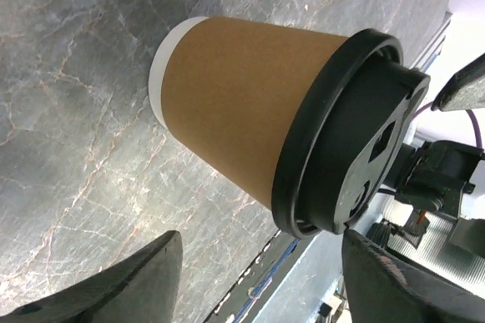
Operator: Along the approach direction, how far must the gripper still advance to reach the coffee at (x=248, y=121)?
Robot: The along-axis distance from the fingertips to the coffee at (x=248, y=121) works out to 0.8 in.
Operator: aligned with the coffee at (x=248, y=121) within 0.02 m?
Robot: no
